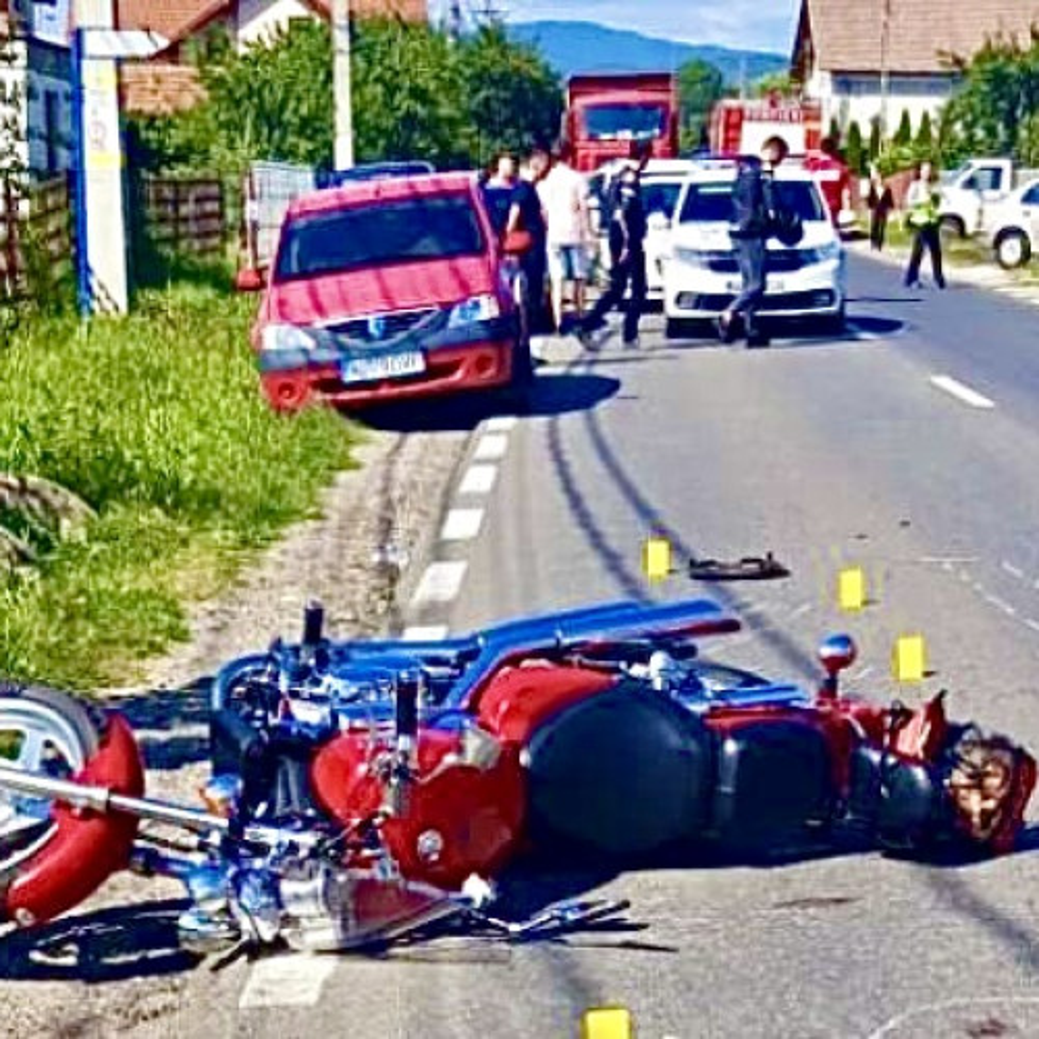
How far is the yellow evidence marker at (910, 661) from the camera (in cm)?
900.8
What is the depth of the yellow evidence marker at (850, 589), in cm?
1089.8
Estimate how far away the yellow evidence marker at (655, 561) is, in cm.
1183.6
